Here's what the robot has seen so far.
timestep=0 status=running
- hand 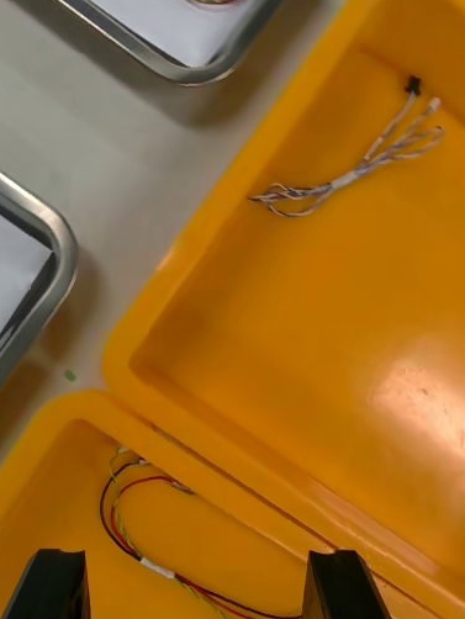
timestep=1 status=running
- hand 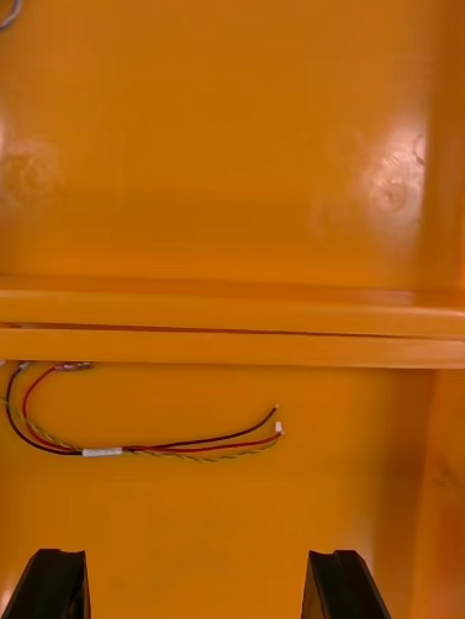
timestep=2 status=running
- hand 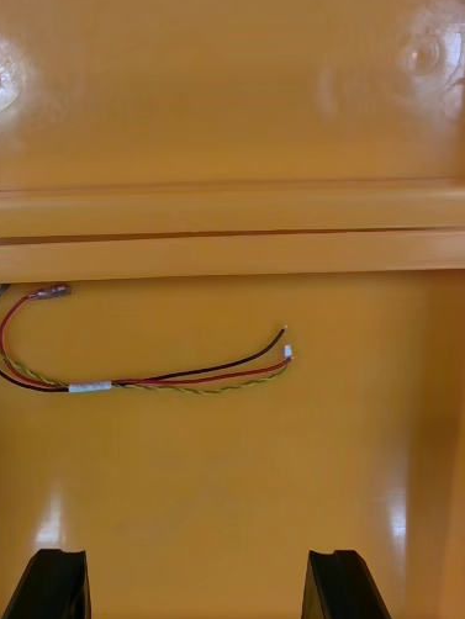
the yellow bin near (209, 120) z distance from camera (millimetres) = 238
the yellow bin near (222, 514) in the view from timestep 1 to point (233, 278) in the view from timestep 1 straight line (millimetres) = 151
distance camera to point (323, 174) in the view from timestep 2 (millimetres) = 246
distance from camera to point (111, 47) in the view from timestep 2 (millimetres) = 229
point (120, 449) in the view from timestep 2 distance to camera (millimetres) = 275
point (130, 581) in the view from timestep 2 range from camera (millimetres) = 296
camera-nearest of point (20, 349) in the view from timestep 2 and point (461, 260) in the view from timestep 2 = point (461, 260) in the view from timestep 2
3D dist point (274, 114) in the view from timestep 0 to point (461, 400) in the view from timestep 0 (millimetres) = 232
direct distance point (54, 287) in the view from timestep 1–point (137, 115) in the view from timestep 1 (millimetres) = 114
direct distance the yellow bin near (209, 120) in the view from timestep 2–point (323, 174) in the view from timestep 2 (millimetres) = 62
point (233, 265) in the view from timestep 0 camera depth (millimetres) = 329
